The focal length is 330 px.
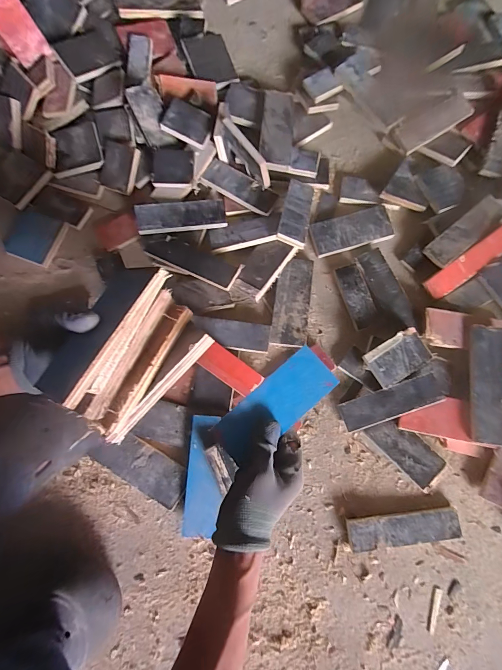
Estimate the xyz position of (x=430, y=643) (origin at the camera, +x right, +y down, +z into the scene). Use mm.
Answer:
(267, 457, 431)

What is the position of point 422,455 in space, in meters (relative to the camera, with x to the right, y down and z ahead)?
(0.277, 0.195, 0.492)

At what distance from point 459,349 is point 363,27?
0.73 metres

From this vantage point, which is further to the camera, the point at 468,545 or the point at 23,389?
the point at 468,545

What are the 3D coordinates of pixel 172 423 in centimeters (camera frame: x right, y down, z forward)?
(-12.1, 14.5, 52.7)

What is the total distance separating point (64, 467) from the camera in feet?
1.69

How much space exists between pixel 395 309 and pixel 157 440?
456 millimetres

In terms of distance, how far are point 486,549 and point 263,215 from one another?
0.67m

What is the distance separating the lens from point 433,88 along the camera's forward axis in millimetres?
657

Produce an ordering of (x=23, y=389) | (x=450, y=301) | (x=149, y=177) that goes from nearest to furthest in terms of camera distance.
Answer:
(x=23, y=389)
(x=450, y=301)
(x=149, y=177)

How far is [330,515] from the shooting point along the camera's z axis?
1.607 feet

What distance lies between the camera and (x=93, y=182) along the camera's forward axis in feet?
2.18

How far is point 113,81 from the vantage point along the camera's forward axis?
691 mm

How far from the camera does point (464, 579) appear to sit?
45.0cm

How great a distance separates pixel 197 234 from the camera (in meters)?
0.62

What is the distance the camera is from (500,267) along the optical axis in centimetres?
55.6

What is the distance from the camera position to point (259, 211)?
631mm

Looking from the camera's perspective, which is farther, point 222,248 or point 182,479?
point 222,248

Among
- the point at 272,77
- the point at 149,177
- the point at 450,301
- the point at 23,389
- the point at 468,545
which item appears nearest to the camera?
the point at 23,389

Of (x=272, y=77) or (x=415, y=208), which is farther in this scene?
(x=272, y=77)

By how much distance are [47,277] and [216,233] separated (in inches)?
12.42

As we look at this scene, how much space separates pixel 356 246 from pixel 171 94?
45.0 centimetres

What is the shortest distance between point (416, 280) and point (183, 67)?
2.022 feet
